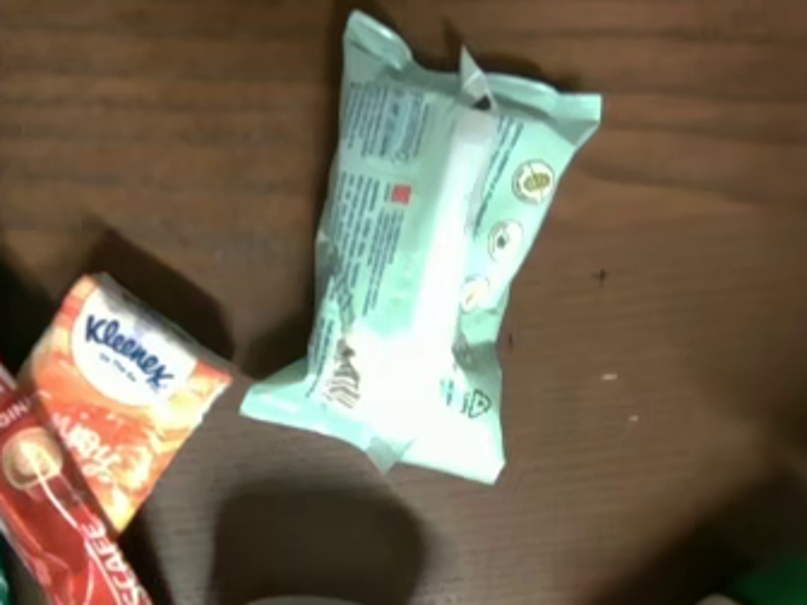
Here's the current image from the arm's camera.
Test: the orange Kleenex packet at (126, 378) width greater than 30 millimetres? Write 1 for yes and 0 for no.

1

